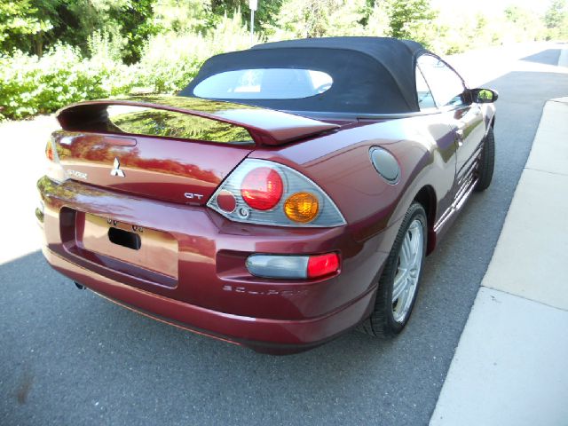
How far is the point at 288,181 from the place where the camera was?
1.55 m

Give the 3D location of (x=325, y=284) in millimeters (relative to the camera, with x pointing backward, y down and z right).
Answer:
(-1588, 260, 150)

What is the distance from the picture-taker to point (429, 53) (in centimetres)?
328

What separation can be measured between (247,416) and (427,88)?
7.50 feet

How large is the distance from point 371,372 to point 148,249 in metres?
1.20

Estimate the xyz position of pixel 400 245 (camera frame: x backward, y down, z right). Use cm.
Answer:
(-204, 15, 55)

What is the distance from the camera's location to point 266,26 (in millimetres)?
20281

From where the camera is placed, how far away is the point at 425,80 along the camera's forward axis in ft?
9.61

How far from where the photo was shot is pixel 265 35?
20906 millimetres

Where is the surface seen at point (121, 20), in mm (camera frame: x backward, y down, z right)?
(-18125, -7989, -6772)

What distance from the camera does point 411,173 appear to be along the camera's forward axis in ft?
6.88

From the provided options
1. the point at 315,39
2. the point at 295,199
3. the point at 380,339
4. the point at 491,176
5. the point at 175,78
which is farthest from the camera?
the point at 175,78

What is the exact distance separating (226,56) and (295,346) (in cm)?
232

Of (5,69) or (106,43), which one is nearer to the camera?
(5,69)

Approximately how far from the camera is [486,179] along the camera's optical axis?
4469mm

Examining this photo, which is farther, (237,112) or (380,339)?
(380,339)

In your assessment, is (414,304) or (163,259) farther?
(414,304)

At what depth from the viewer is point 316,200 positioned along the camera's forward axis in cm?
156

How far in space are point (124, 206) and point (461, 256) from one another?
2.51 metres

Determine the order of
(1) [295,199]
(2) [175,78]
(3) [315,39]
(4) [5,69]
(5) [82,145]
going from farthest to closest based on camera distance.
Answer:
(2) [175,78] > (4) [5,69] > (3) [315,39] > (5) [82,145] > (1) [295,199]

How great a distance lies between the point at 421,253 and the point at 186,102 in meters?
1.53

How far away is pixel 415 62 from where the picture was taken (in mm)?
2869

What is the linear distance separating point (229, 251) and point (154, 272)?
395mm
